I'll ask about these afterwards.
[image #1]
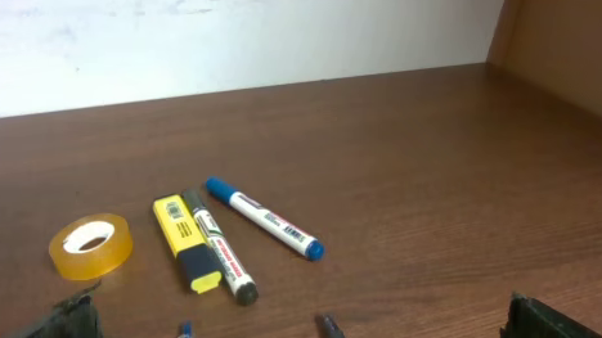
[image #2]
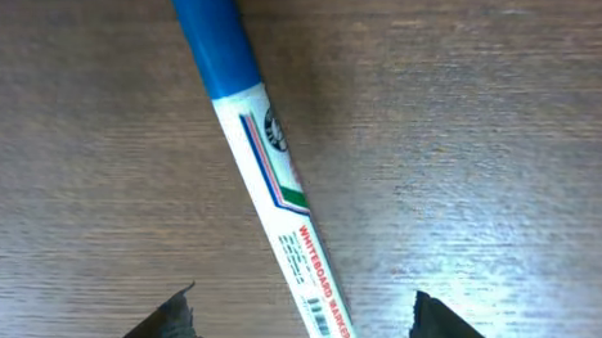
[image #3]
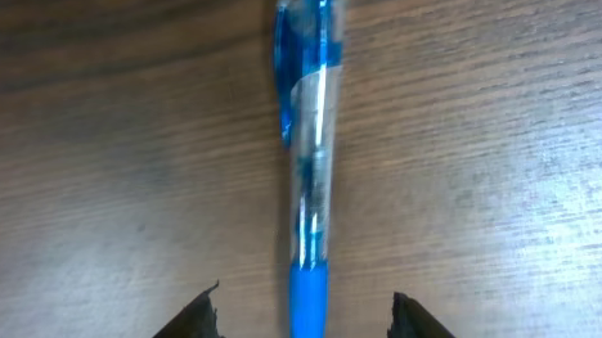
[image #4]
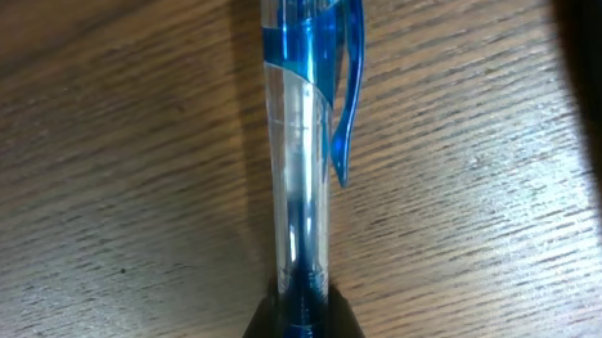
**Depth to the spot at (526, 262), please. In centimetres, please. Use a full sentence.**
Relative to the camera, the spot at (526, 262) sits at a depth of 9.3 centimetres.

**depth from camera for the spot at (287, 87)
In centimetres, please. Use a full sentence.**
The spot at (287, 87) lies at roughly 7.4 centimetres from the camera.

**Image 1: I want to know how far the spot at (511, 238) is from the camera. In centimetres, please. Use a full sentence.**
Seen from the camera, the spot at (511, 238) lies at a depth of 35.0 centimetres.

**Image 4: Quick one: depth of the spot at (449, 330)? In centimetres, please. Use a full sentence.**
The photo places the spot at (449, 330) at a depth of 10.1 centimetres.

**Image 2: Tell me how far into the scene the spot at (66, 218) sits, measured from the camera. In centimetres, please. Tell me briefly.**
The camera depth at the spot at (66, 218) is 14.5 centimetres.

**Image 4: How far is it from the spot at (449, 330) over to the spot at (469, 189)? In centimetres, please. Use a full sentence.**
The straight-line distance between the spot at (449, 330) and the spot at (469, 189) is 3.8 centimetres.

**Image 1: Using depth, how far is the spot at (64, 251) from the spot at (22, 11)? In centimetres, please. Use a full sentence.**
Taking depth into account, the spot at (64, 251) and the spot at (22, 11) are 33.7 centimetres apart.

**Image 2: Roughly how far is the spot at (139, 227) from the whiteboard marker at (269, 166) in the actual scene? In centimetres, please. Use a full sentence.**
Measured in 3D, the distance from the spot at (139, 227) to the whiteboard marker at (269, 166) is 5.8 centimetres.

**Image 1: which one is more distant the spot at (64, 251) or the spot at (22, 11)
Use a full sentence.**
Looking at the spot at (64, 251) and the spot at (22, 11), the one further back is the spot at (22, 11).

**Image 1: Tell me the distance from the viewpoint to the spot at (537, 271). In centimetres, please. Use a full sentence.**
From where the picture was taken, the spot at (537, 271) is about 31.8 centimetres away.

